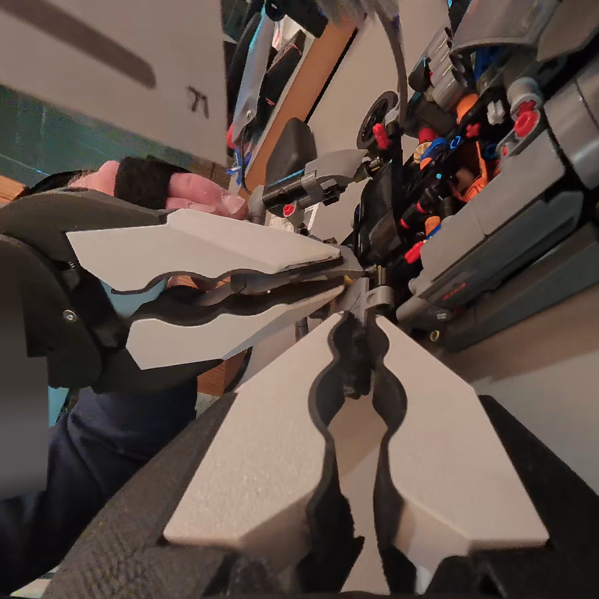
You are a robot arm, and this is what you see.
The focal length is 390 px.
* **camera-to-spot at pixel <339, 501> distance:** 7 inches
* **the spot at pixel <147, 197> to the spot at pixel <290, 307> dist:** 3 inches
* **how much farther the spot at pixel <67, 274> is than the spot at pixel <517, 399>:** 2 inches
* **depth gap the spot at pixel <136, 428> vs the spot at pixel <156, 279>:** 7 inches
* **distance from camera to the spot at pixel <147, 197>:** 8 inches
